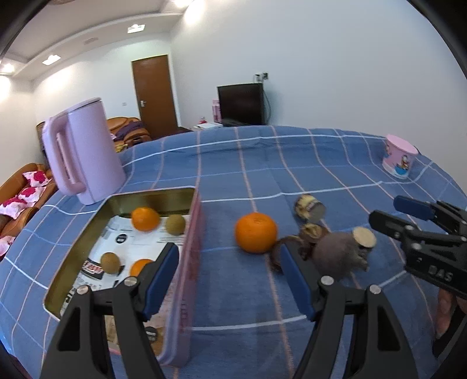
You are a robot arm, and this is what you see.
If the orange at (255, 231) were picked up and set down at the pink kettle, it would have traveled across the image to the left.
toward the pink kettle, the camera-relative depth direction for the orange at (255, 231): farther
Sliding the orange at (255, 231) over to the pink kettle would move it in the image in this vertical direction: up.
